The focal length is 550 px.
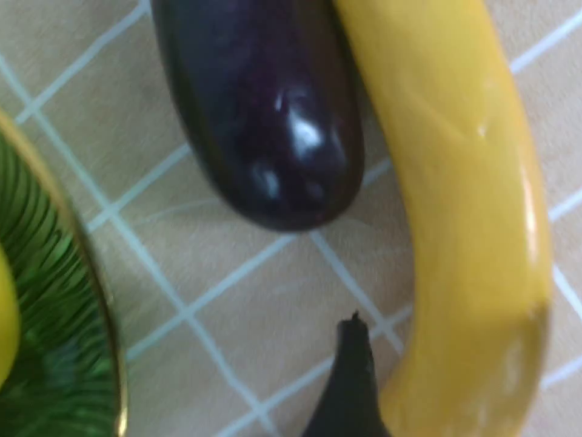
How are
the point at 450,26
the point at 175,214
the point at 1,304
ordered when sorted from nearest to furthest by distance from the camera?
the point at 450,26 < the point at 1,304 < the point at 175,214

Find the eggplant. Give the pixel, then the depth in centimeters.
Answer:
(267, 103), 13.1 centimeters

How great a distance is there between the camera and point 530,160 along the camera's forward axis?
5.25 inches

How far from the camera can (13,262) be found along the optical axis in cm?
16.6

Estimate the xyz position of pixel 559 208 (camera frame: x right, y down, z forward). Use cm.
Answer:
(7.7, -0.3, 16.1)

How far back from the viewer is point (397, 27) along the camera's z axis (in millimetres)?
130

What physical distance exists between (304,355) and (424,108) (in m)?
0.089

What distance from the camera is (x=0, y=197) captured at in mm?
164

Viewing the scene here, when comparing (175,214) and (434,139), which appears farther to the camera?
(175,214)

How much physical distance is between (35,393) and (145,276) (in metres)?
0.053

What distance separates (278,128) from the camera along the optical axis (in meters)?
0.132

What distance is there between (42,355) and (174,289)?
0.046 m

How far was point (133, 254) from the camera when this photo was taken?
0.183m

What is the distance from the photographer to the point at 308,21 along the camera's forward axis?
13.3 centimetres

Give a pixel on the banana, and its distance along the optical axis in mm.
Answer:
(473,181), 133 mm

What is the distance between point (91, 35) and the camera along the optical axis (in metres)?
0.175

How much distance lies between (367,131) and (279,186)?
0.139 ft

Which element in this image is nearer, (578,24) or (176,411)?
(578,24)

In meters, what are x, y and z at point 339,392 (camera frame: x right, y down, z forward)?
(0.008, 0.028, 0.088)
